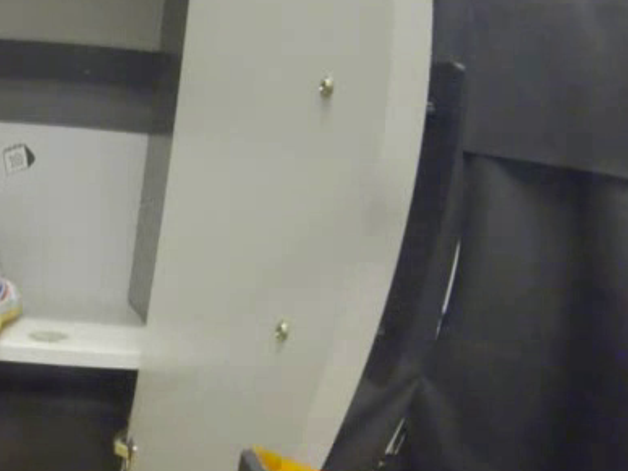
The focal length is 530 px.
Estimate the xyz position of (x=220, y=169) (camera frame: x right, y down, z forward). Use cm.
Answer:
(-4.7, -3.9, 26.3)

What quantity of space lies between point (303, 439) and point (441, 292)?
3.528ft

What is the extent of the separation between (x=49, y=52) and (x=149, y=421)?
0.469m

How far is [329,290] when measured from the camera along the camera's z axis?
0.533ft

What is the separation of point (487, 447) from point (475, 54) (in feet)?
3.133

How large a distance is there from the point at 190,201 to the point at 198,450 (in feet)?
0.536

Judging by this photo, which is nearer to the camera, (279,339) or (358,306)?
(358,306)

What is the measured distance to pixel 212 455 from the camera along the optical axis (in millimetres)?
221

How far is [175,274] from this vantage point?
31.8 cm

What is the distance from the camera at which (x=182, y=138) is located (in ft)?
1.101

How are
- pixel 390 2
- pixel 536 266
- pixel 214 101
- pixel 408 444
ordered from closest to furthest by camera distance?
pixel 390 2 < pixel 214 101 < pixel 536 266 < pixel 408 444

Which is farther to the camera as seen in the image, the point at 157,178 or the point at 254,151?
the point at 157,178

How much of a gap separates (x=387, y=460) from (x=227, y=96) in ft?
3.996

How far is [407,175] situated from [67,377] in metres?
0.606

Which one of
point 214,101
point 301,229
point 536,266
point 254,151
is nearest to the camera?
point 301,229

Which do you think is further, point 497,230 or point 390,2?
point 497,230

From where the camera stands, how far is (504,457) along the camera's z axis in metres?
0.963

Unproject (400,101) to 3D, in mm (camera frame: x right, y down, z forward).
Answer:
(27, -43, 146)

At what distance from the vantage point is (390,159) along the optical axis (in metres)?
0.148

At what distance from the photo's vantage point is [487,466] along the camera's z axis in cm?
98.6

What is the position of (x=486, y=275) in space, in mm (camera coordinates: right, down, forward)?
(392, 91, 1110)

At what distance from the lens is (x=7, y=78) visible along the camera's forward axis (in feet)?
1.611

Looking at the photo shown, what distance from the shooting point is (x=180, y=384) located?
0.281 meters
